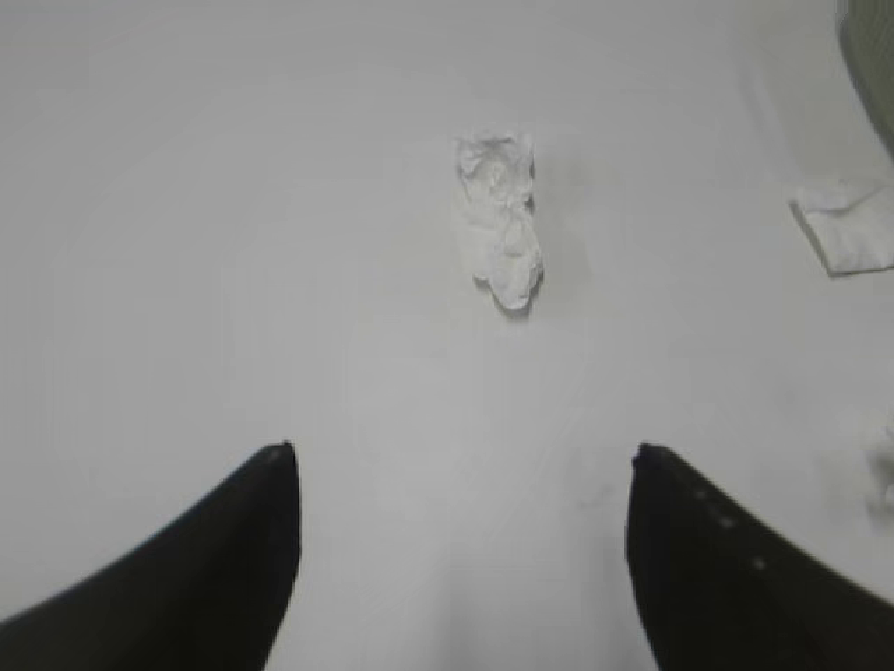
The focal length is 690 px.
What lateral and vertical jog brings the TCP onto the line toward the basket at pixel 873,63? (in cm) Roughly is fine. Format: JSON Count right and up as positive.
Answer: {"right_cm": 22, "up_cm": 6}
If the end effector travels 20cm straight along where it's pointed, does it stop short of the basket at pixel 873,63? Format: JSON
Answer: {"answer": true}
